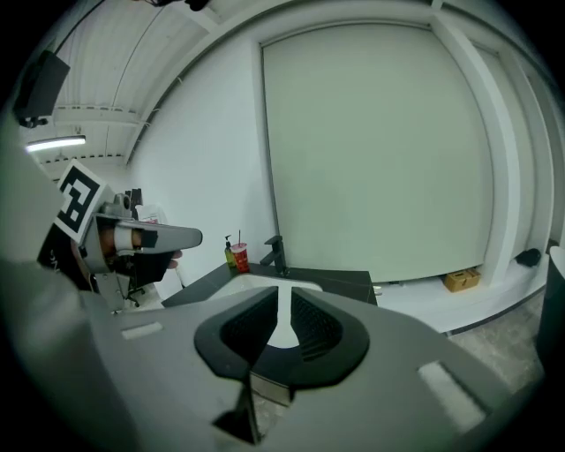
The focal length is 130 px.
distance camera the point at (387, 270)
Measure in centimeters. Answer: 64.1 cm.
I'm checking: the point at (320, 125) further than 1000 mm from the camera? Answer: No.
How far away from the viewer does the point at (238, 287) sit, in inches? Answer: 22.7 in.
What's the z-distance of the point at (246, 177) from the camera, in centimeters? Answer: 74.7 cm.
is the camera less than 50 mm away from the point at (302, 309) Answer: No.
